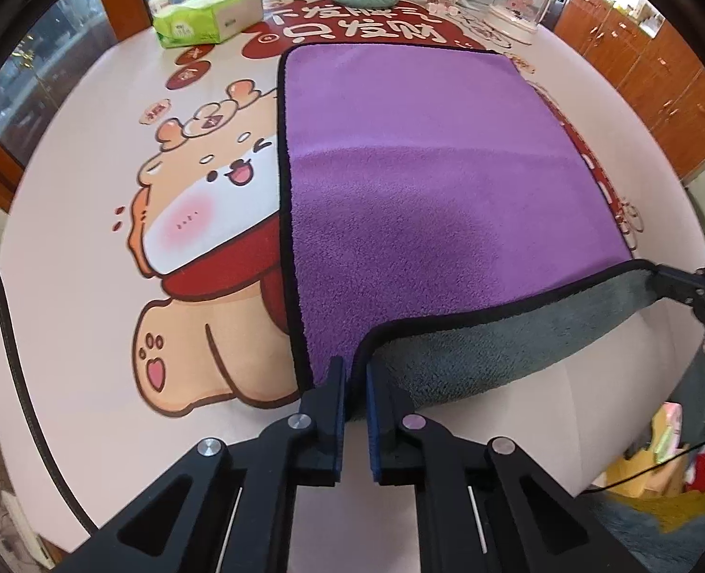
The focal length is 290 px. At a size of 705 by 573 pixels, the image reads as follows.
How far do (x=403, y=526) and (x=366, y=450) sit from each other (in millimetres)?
54

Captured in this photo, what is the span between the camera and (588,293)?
0.14 metres

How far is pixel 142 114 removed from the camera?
200mm

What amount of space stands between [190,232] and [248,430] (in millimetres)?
122

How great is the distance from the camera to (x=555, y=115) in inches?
9.23

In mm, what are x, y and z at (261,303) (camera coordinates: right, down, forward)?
(-49, 9, 150)

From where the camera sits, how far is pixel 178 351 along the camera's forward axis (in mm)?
139

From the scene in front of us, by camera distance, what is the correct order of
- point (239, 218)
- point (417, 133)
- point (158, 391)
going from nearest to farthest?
point (158, 391), point (239, 218), point (417, 133)

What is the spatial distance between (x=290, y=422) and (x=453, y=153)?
19.7cm

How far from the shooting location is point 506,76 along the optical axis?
0.24 metres

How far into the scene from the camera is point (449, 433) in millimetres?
71

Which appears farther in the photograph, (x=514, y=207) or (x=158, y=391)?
(x=514, y=207)

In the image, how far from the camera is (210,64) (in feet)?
0.74

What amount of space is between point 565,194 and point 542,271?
9.1 centimetres

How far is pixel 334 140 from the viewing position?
18.2cm

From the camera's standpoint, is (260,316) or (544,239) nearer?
(260,316)

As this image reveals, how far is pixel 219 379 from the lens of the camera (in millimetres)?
136

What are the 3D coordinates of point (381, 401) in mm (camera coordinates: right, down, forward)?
(9, 37, 88)

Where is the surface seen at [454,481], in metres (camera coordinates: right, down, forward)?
(0.024, 0.045, 0.053)

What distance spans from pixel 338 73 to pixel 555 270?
0.24m

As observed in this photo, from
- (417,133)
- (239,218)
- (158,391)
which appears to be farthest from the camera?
(417,133)

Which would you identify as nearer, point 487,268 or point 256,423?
point 256,423

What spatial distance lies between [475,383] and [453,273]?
6.2cm
